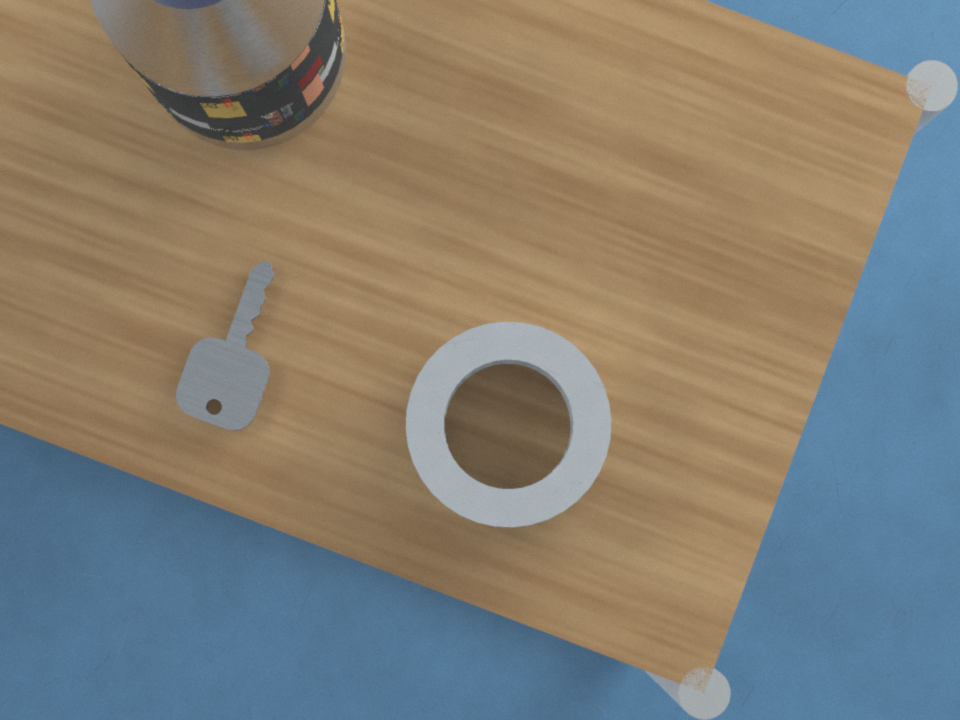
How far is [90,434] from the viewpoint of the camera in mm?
667

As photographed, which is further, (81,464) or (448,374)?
(81,464)

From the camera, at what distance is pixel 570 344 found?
64.9 centimetres

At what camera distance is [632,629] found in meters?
0.665

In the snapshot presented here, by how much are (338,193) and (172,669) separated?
366 mm

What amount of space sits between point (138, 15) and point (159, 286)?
0.130 metres

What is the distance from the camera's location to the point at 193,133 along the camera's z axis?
2.179ft

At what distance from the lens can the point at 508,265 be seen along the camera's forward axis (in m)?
0.670

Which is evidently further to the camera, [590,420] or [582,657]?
[582,657]

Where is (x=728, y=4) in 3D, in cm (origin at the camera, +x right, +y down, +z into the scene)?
(9.5, -13.6, 100.5)

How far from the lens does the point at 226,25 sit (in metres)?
0.550

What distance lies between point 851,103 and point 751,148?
28mm

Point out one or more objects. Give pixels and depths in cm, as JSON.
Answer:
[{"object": "key", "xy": [229, 365], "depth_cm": 66.5}]

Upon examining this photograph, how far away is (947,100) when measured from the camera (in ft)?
2.205

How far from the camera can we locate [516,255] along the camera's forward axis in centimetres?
67.0

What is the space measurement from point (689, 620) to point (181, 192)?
169 mm

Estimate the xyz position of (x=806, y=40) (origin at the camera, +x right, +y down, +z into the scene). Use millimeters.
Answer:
(84, -82, 673)
